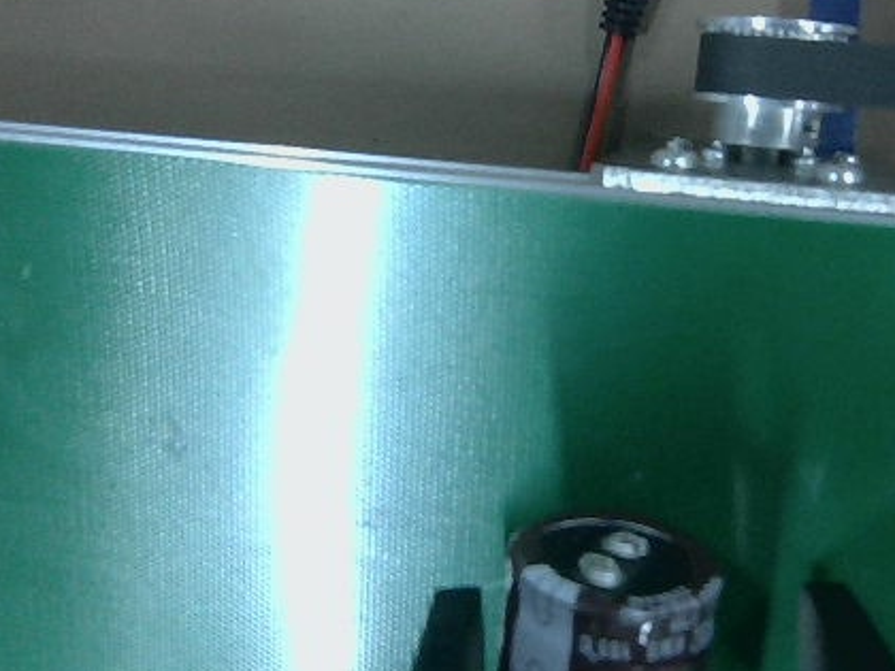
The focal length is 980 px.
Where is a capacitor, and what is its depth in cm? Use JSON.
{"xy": [614, 595], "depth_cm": 13.1}
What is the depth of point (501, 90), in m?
0.218
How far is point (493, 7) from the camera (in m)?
0.215
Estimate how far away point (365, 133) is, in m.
0.225
